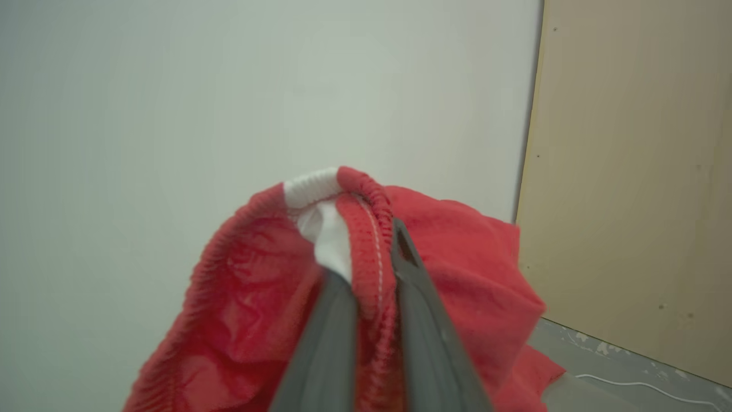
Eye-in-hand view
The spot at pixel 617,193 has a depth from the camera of 78.2 centimeters.
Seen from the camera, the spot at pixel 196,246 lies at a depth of 42.5 centimeters.
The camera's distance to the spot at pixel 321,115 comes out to 49.0 centimeters.
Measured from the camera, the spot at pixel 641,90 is 71.1 centimeters away.
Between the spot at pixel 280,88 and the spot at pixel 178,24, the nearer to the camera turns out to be the spot at pixel 178,24.
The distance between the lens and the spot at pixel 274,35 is 41.8 centimeters.
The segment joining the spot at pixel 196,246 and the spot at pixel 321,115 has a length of 30.0 centimeters.
